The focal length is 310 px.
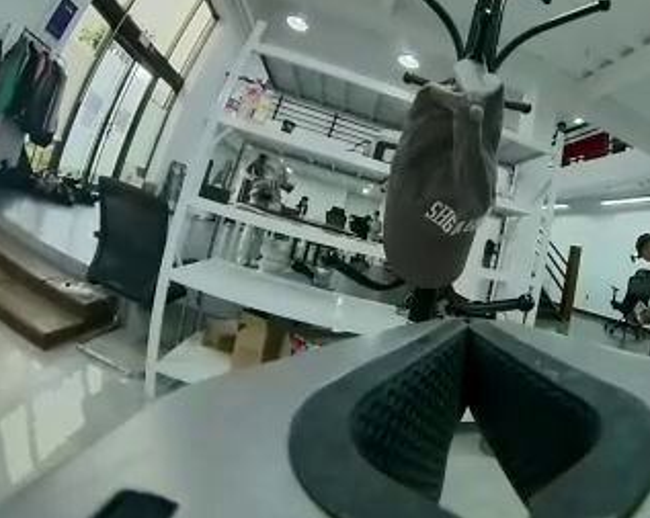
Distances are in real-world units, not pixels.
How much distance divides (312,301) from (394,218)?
4.588ft

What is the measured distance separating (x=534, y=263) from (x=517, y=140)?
0.746 m

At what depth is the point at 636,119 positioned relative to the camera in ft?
5.489

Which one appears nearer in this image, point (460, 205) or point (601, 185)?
point (460, 205)

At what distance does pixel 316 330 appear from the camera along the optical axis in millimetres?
1679

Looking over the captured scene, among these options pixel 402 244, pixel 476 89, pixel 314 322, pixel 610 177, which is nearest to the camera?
pixel 476 89

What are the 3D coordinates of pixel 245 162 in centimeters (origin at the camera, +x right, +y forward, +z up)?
(-52.1, 198.1, 57.4)

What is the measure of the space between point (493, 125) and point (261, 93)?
144.3 cm

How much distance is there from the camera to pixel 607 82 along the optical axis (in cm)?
139.0

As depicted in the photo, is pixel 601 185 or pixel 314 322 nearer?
pixel 314 322

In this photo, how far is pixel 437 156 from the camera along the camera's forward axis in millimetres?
259

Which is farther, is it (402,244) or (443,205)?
(402,244)

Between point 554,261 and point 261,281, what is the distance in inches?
174.51

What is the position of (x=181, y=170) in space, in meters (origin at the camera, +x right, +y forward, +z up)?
(-2.913, 6.280, 1.579)

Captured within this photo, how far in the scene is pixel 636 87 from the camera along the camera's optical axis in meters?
1.350

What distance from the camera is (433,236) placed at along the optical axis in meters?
0.294

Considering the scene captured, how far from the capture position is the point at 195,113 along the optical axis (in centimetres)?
600.9

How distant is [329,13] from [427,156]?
2270 mm

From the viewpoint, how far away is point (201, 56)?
5.596 metres

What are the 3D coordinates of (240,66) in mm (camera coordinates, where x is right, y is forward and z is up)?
(-469, 1387, 879)

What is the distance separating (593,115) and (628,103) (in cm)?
43.9

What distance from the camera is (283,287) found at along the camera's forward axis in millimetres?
1820

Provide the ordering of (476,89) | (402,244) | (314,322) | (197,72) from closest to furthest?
(476,89) → (402,244) → (314,322) → (197,72)
